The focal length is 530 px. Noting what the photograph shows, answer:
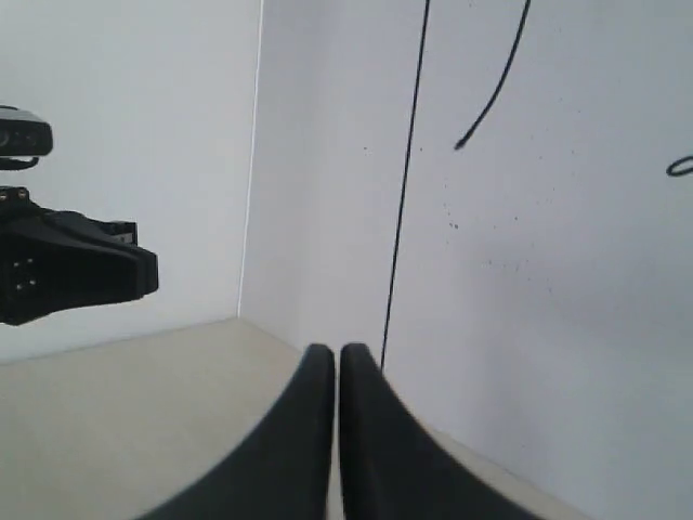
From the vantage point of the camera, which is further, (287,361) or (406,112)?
(287,361)

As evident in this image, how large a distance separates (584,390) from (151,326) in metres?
0.744

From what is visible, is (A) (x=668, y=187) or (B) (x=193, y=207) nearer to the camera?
(A) (x=668, y=187)

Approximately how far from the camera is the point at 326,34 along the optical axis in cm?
92.5

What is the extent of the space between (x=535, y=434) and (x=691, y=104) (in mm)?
453

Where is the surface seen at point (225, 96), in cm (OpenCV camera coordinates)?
(-22.3, -26.3, 99.9)

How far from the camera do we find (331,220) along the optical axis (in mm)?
961

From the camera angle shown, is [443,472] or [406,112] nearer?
[443,472]

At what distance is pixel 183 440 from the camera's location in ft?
2.422

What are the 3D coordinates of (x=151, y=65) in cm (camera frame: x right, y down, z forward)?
(-31.8, -28.2, 88.0)

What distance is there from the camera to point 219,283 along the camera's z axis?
1.101m

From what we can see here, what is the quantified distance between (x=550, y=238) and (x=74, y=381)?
2.451 feet

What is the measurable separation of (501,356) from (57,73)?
29.80 inches

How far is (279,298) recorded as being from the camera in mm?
1094

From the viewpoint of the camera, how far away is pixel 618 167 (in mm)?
629

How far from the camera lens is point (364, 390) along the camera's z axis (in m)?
0.094

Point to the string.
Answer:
(403, 205)

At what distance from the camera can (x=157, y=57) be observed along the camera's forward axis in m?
0.885
